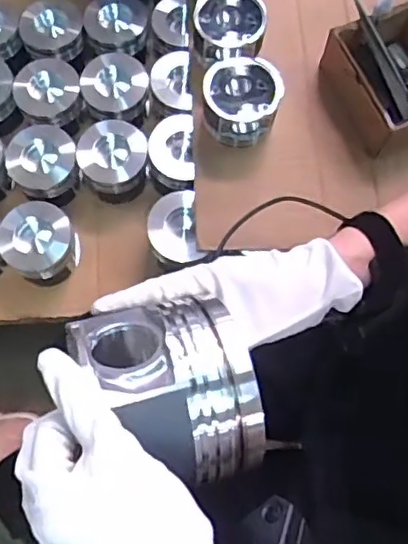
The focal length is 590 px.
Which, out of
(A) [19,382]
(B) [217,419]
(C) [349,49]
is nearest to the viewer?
(B) [217,419]

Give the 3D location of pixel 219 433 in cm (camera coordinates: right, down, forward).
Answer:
(0.8, 9.1, 36.3)

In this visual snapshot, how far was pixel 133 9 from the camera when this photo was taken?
1.014 m

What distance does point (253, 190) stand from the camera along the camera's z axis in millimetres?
904

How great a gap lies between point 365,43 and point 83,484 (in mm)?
797

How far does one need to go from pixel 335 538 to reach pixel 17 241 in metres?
0.575

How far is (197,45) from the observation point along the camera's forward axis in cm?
90.3

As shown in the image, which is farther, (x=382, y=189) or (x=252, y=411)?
(x=382, y=189)

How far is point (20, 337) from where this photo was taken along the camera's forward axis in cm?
113.0

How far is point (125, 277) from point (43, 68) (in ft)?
1.233

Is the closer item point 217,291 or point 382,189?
point 217,291

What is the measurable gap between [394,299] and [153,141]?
1.952ft

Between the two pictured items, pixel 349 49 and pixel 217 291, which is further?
pixel 349 49

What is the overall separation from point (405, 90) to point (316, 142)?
15.2 cm

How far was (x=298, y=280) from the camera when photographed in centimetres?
40.2

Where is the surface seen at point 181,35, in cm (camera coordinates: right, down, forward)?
(-4.0, -41.4, 98.3)

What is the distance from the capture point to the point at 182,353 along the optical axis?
0.368 meters

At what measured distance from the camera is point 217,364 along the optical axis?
1.207 feet

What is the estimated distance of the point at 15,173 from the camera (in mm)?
887

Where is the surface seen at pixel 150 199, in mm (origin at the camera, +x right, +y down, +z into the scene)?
(-96, -133, 1032)

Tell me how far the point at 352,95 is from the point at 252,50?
168mm

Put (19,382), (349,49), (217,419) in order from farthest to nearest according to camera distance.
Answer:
(19,382), (349,49), (217,419)

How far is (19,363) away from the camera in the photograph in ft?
3.690
